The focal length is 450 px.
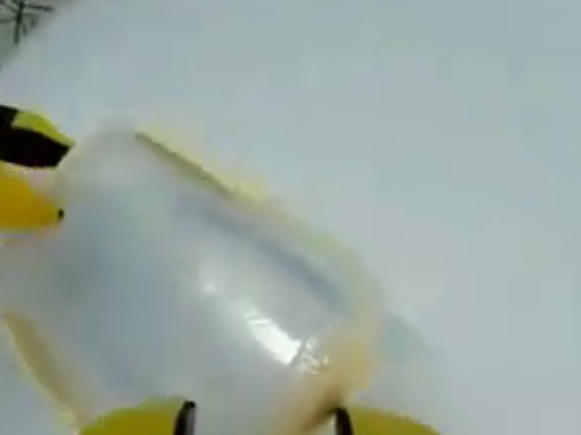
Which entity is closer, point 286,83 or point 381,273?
point 381,273

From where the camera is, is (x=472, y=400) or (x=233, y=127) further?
(x=233, y=127)

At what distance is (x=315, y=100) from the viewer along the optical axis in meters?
0.279

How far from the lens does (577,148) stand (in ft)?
0.668

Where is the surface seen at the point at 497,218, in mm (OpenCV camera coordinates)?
(101, 1, 203)

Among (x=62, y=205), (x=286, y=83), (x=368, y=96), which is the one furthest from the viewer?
(x=286, y=83)

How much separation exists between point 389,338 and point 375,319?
0.011 meters

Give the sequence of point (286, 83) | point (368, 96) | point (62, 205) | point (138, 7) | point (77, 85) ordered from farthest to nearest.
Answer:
point (138, 7)
point (77, 85)
point (286, 83)
point (368, 96)
point (62, 205)

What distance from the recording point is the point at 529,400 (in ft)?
0.518

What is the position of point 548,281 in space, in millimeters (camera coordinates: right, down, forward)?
(118, 29, 179)

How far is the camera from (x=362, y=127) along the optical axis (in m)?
0.256

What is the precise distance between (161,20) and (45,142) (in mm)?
254

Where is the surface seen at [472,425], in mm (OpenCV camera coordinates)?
(77, 86, 161)

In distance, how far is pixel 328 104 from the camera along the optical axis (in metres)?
0.274

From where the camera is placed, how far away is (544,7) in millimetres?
259

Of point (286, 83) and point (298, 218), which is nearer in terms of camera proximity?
point (298, 218)

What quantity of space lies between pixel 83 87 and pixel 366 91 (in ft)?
0.932

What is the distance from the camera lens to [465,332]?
0.182 meters

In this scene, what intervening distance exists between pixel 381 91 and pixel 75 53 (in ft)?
1.219

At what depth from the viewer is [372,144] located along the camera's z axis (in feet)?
0.812

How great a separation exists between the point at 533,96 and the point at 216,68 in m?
0.230

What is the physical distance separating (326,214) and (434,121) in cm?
8.3

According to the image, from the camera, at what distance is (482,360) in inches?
6.83
